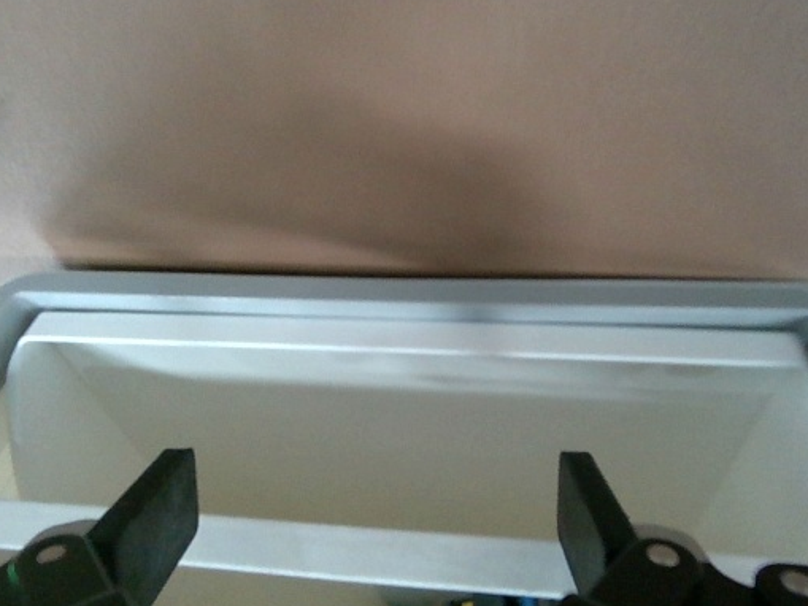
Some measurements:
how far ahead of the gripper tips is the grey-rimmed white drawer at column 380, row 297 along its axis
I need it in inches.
~1.4 inches
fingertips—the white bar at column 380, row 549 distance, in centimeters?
~2.2 centimeters
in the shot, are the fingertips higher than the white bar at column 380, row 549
yes
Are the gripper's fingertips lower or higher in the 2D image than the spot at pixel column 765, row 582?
higher
